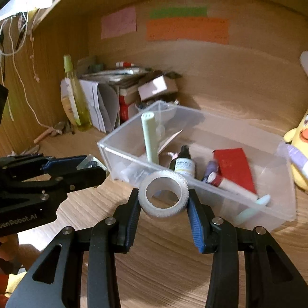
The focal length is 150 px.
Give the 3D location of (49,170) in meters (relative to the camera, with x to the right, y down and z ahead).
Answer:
(-0.114, 0.017, 0.129)

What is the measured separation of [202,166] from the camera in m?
0.250

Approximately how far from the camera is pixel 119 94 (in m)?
0.326

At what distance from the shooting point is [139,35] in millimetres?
299

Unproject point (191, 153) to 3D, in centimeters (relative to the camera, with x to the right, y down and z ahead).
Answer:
(7.2, -0.1, 27.6)

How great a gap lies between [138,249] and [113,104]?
0.304 meters

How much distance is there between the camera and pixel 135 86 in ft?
1.069

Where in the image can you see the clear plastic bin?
(285, 203)

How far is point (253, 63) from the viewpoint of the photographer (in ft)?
0.693

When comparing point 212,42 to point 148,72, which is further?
point 148,72

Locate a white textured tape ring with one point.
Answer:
[163,193]

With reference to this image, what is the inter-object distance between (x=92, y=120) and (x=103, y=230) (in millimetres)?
365

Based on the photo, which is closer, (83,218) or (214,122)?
(83,218)

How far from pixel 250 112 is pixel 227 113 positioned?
60 millimetres

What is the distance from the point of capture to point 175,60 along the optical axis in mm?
307

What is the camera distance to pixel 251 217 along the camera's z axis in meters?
0.120

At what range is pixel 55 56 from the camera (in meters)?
0.313

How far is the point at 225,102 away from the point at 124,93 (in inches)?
9.41

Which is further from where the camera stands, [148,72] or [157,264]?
[148,72]
